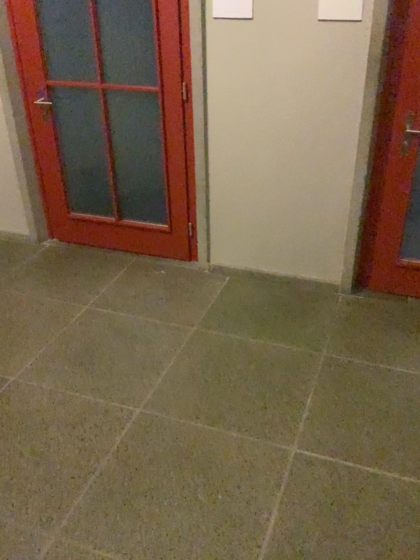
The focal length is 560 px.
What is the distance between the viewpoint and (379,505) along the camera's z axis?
2.08 meters

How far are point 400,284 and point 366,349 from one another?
620 millimetres

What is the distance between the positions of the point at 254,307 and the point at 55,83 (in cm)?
196

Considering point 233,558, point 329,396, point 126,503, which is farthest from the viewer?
point 329,396

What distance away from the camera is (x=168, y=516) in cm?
207

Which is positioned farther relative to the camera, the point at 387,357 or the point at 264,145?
the point at 264,145

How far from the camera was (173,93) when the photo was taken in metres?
3.20

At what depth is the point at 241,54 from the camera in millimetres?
2932

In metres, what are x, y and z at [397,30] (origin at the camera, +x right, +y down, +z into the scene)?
(0.91, -1.20, 2.68)

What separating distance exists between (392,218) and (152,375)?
63.5 inches

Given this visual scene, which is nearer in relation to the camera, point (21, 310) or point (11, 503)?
point (11, 503)

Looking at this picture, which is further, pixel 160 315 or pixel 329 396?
pixel 160 315

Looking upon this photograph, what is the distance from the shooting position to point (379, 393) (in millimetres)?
2594

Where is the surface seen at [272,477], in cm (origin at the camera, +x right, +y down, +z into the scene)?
(25, 78, 221)

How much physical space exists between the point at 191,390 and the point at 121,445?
0.45 meters

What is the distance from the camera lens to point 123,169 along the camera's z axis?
3616 mm

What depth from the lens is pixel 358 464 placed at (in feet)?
7.37

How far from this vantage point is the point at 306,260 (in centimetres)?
340

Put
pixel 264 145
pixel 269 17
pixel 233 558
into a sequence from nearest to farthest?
pixel 233 558 → pixel 269 17 → pixel 264 145

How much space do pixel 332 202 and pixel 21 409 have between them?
6.47 ft

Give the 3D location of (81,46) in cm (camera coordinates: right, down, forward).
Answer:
(-85, -154, 370)

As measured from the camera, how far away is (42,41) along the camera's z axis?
3.76 meters

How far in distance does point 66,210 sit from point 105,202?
37cm
